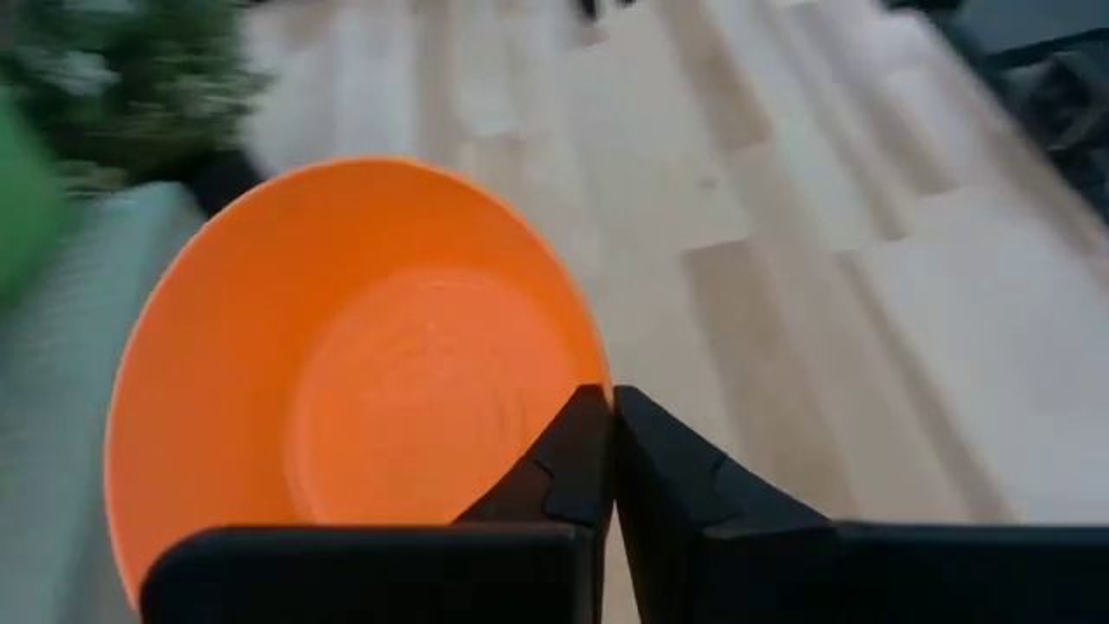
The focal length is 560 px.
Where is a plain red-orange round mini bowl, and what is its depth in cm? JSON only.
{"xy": [364, 345], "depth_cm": 14.8}
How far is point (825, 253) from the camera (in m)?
0.337
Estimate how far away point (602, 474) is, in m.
0.071
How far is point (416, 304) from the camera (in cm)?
14.6
